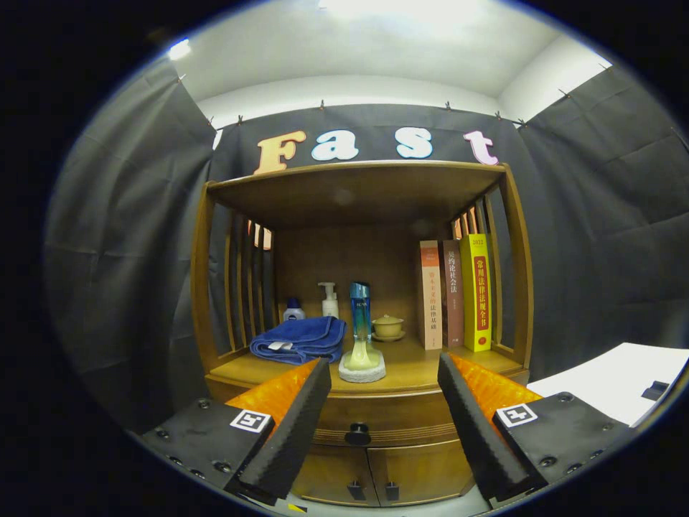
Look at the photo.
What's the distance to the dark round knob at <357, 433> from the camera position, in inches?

10.5 in

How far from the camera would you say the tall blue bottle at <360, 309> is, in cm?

65.2 cm

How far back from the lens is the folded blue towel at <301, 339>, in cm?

47.8 cm

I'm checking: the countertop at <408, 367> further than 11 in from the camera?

yes

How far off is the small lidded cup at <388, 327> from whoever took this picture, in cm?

60.4 cm

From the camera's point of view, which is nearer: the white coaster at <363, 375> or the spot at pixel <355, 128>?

the white coaster at <363, 375>

